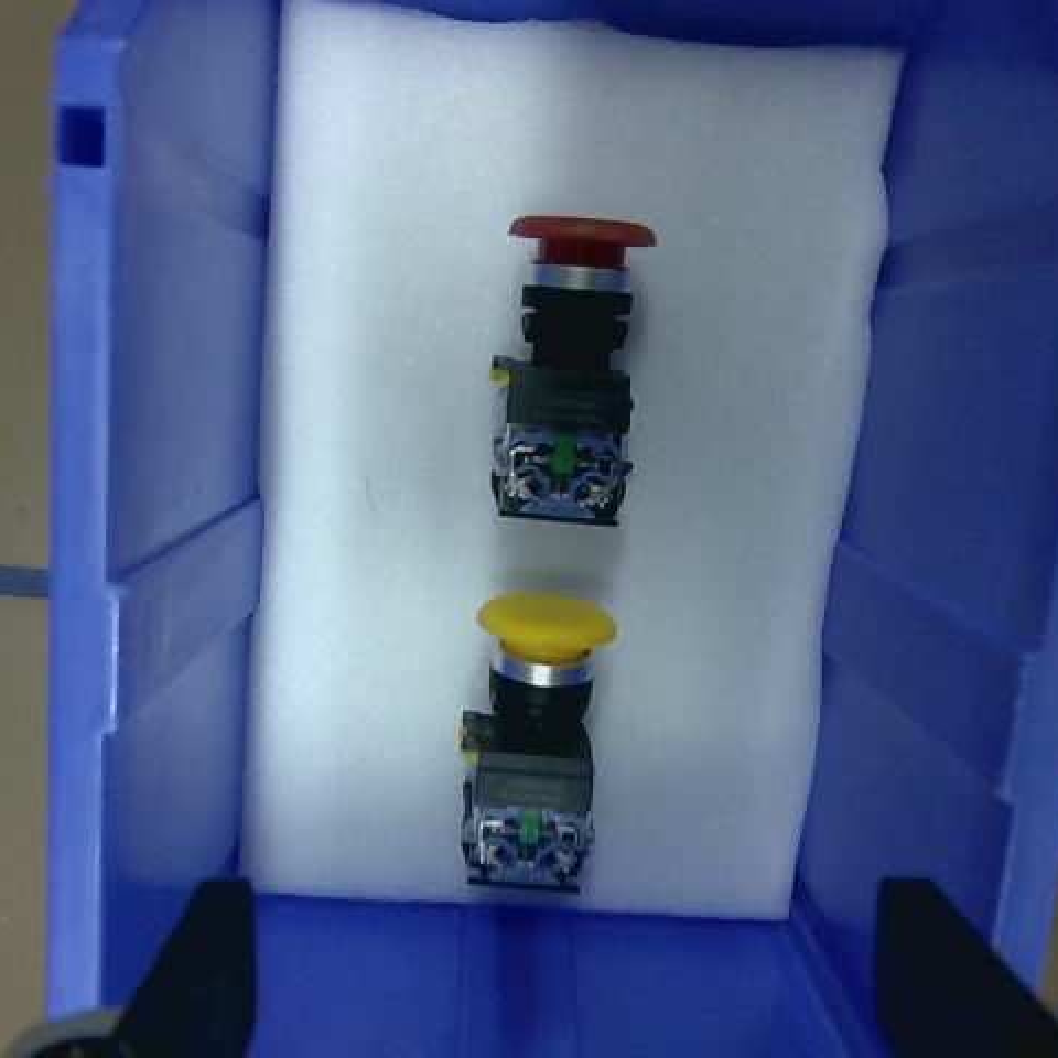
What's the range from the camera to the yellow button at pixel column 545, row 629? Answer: 280 millimeters
